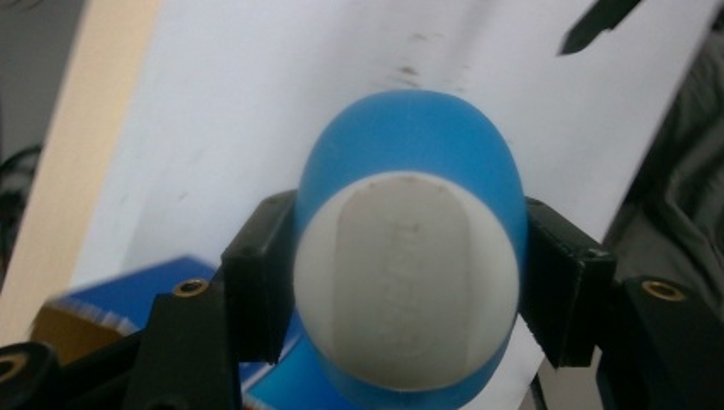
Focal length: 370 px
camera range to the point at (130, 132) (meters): 0.393
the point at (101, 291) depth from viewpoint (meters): 0.271
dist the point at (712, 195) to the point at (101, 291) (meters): 0.613
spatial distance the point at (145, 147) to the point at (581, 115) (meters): 0.442
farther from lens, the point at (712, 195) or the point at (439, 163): point at (712, 195)
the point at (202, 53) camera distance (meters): 0.379
